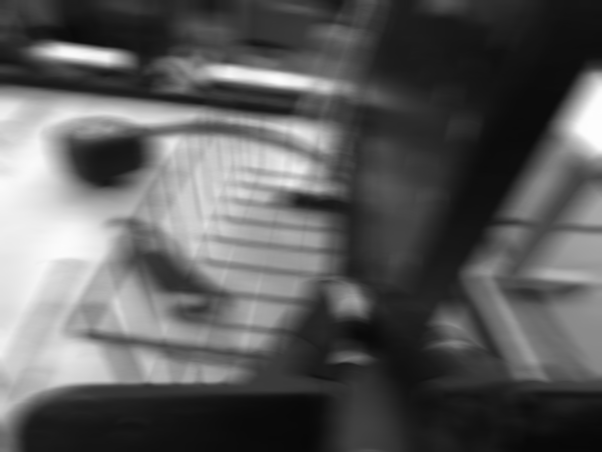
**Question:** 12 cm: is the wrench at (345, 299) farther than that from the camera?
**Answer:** no

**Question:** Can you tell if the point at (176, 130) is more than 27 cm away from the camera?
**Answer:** yes

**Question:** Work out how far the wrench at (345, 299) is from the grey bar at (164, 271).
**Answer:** about 27 cm

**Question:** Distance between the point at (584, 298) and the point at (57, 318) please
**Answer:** about 169 cm

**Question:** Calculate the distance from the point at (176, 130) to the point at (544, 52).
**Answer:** about 52 cm

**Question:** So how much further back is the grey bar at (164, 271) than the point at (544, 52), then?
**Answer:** about 26 cm

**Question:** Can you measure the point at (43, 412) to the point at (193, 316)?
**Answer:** about 31 cm

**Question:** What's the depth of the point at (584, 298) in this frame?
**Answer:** about 146 cm

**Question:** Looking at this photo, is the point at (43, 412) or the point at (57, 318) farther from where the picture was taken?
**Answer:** the point at (57, 318)

